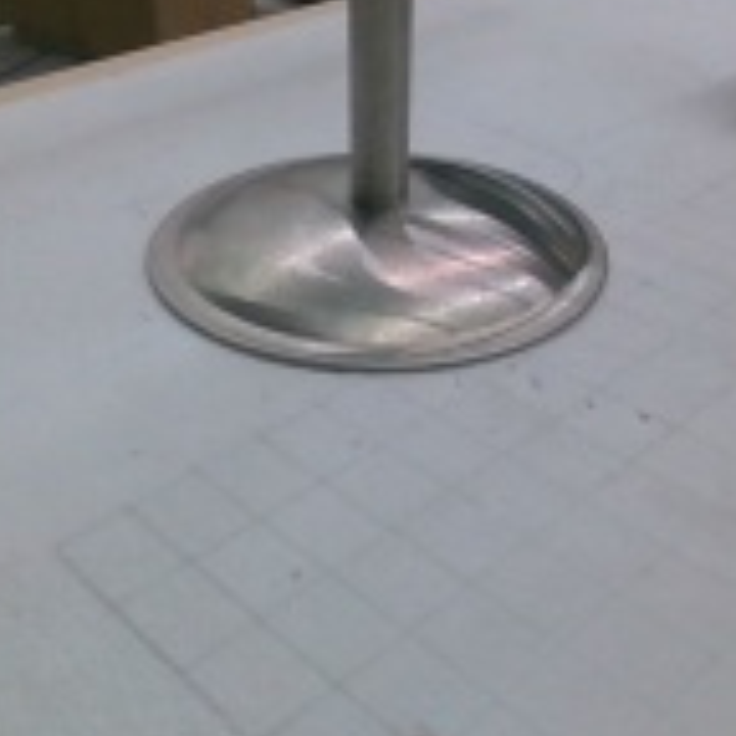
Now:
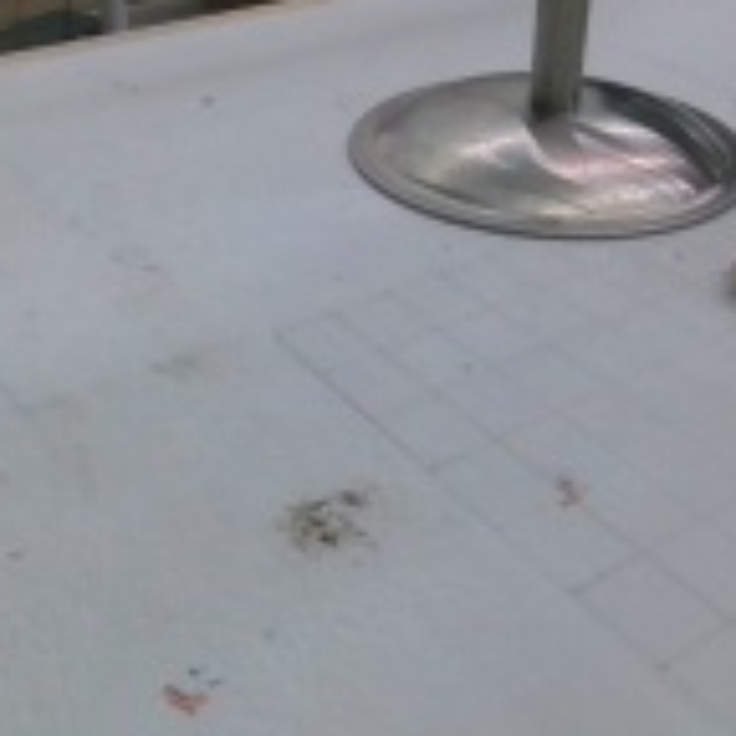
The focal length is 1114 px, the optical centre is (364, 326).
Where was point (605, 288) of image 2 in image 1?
[455, 438]
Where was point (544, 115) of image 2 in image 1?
[369, 212]
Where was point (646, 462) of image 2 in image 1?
[523, 697]
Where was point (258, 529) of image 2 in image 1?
out of view
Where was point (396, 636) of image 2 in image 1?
out of view
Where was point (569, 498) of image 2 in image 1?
out of view
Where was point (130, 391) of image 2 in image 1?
out of view
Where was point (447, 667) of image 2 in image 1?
out of view
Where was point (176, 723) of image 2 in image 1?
out of view
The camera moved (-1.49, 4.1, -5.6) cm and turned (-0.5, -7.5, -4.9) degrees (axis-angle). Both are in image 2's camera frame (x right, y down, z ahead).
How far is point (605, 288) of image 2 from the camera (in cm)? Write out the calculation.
Same point in image 1: (455, 438)
Lens distortion: small
With the camera's turn undone = (455, 438) rotated by (0.5, 7.5, 4.9) degrees = (594, 444)
Shift in y = 444 − 288 = 156 px
Pixels from centre = 444 − 326 = 118 px
Depth = (focal length × move down − pixels from centre × move ahead) / shift = (1114 × 4.1 − 118 × (-5.6)) / 156 = (4567.4 − (-660.8)) / 156 = 5228.2 / 156 = 33.5 cm
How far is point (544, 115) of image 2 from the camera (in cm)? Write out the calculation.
Same point in image 1: (369, 212)
Lens distortion: small
With the camera's turn undone = (369, 212) rotated by (0.5, 7.5, 4.9) degrees = (526, 208)
Shift in y = 208 − 115 = 93 px
Pixels from centre = 208 − 326 = -118 px
Depth = (focal length × move down − pixels from centre × move ahead) / shift = (1114 × 4.1 − (-118) × (-5.6)) / 93 = (4567.4 − 660.8) / 93 = 3906.6 / 93 = 42.0 cm
